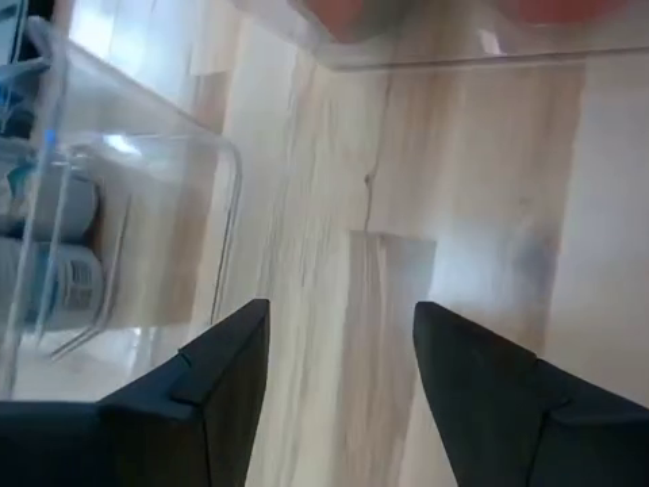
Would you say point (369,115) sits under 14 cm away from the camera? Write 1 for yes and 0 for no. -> 0
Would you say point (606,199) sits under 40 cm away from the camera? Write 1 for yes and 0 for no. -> 1
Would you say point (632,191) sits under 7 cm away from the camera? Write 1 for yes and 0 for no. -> 0
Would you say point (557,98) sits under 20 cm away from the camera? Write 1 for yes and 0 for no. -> 1
